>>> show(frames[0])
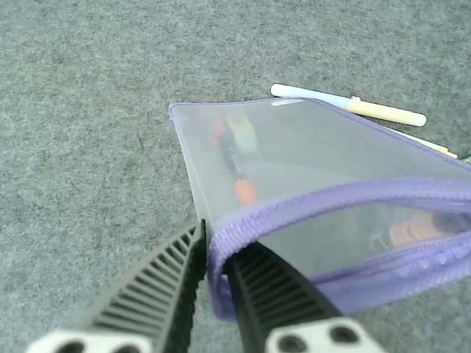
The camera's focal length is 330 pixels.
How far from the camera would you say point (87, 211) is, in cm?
approximately 27.0 centimetres
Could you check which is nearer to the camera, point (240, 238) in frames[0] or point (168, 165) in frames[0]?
point (240, 238) in frames[0]
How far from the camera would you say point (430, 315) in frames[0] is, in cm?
approximately 26.1 centimetres
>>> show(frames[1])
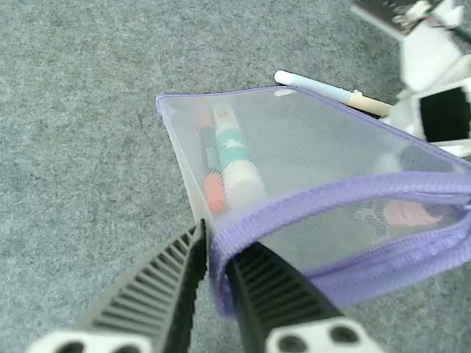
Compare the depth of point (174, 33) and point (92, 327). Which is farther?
point (174, 33)
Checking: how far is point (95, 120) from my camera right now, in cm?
approximately 28.5 centimetres
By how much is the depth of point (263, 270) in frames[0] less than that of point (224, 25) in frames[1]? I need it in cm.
20.8 centimetres
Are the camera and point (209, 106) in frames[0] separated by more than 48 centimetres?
nope
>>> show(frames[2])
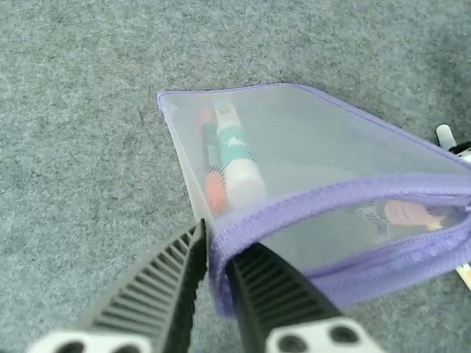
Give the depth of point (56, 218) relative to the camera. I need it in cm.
approximately 26.9 centimetres
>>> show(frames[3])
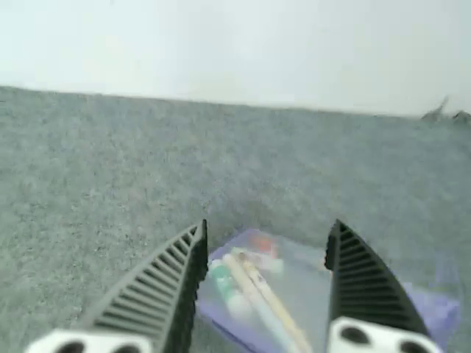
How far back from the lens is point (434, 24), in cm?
approximately 48.5 centimetres
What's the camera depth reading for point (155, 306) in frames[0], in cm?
approximately 8.6 centimetres
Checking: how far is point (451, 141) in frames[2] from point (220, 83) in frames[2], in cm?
approximately 22.1 centimetres
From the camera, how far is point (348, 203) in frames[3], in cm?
approximately 47.4 centimetres
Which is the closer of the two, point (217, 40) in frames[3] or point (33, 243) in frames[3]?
point (33, 243) in frames[3]
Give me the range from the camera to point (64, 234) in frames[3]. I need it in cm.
approximately 34.4 centimetres
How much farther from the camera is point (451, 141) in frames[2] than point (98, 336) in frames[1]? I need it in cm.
23.8 centimetres
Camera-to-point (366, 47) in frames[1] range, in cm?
approximately 32.3 centimetres
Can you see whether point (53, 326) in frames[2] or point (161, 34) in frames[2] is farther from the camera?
point (161, 34) in frames[2]
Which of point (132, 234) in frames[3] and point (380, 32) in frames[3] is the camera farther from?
point (380, 32) in frames[3]
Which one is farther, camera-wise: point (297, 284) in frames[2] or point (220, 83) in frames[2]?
point (220, 83) in frames[2]
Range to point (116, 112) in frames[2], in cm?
approximately 28.6 centimetres
